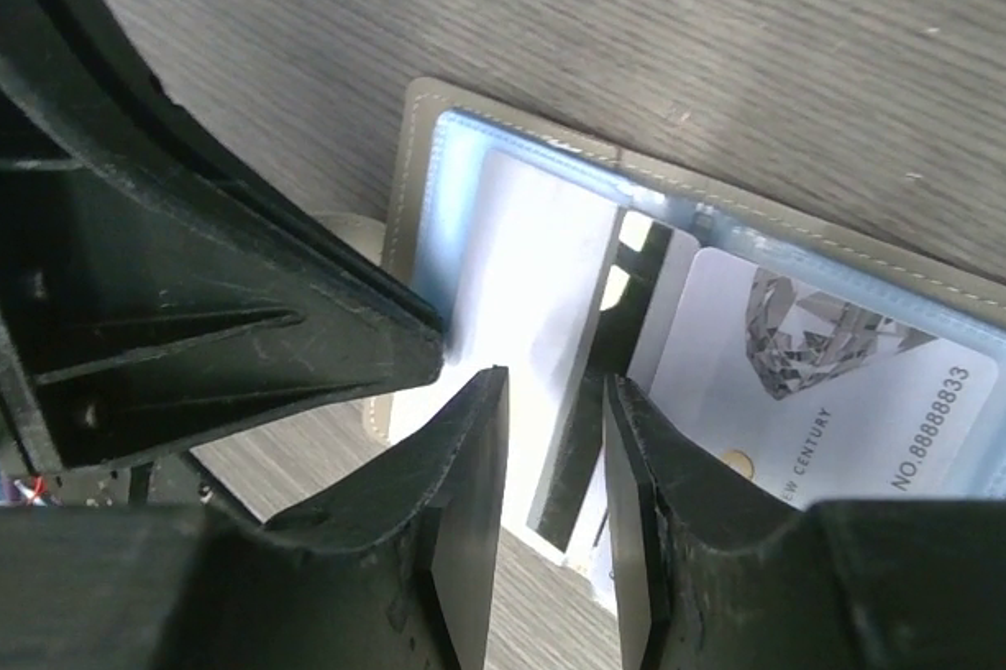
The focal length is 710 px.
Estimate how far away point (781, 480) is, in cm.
13.5
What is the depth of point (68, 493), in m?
0.315
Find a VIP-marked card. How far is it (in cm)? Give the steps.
Position in the image: (827, 398)
Endpoints: (667, 341), (954, 455)
Size in pixels = √((954 - 667)² + (455 - 341)²) = 309 px
True size ≈ 5.3 cm
Depth = focal length · true size / size in pixels = 710 · 5.3 / 309 = 12.2 cm
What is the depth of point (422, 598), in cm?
7.0
